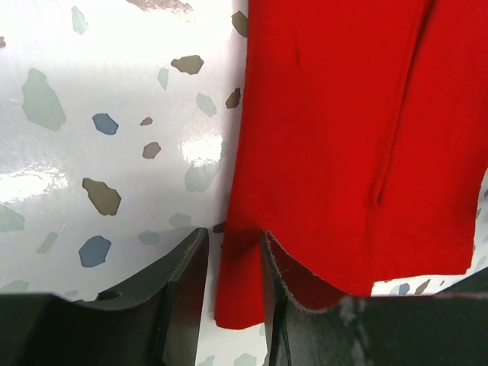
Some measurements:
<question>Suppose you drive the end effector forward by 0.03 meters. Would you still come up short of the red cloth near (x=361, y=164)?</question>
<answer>Yes</answer>
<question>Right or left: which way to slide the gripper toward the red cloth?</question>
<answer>right</answer>
